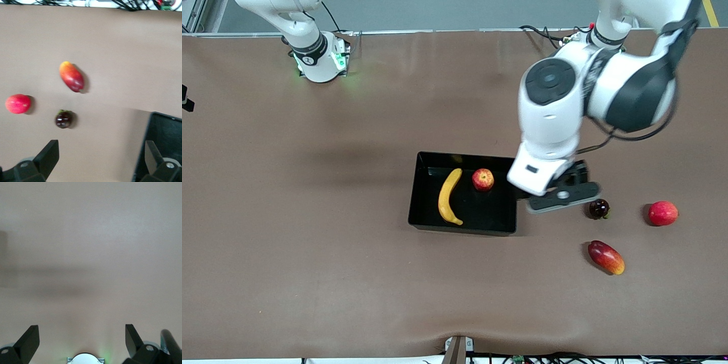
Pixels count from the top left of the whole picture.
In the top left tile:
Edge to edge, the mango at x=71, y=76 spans 6.3 centimetres.
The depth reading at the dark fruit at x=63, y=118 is 49.6 centimetres.
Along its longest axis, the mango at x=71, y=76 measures 11.7 centimetres.
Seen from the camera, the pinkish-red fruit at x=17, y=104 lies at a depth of 52.6 centimetres.
